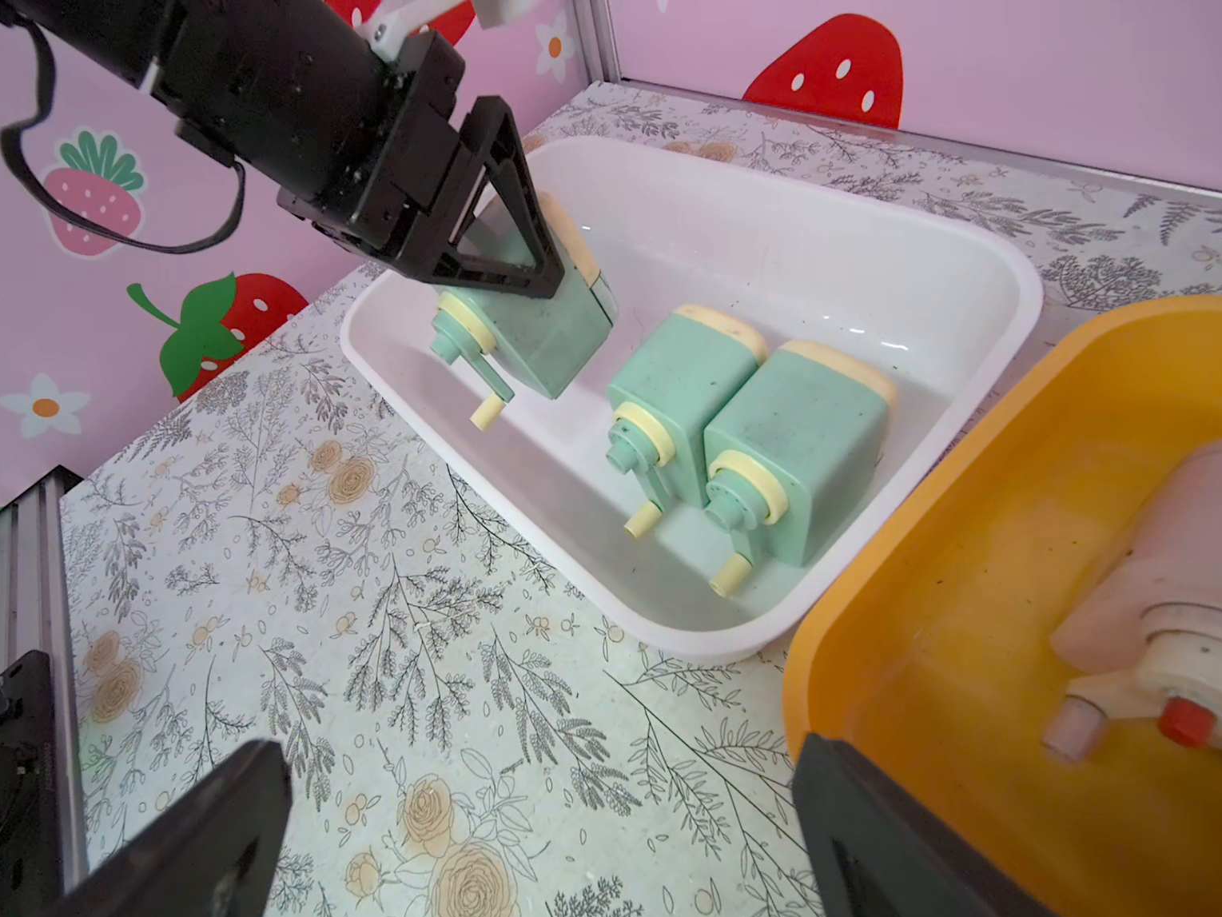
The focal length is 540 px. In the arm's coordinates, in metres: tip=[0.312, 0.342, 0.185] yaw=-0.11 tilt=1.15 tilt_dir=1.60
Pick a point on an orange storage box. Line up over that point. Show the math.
Orange storage box: at (1147, 841)
Where the gripper would land: (663, 862)
Gap right in the image ~ 0.164 m
Gap up in the image ~ 0.003 m
Image right, in the arm's axes = (cos(yaw), sin(yaw)) = (cos(-0.11), sin(-0.11)) = (0.994, -0.110)
Image up, in the arm's axes = (-sin(yaw), cos(yaw)) = (0.110, 0.994)
Move = gap right * image right + gap up * image up = 0.164 * (0.994, -0.110) + 0.003 * (0.110, 0.994) = (0.163, -0.015) m
Goal = tip + move = (0.312, 0.342) + (0.163, -0.015) = (0.475, 0.327) m
Distance to move = sqrt(0.163**2 + (-0.015)**2) = 0.164 m
Lined up before moving (within 0.02 m)? 0.164 >= 0.02, so no
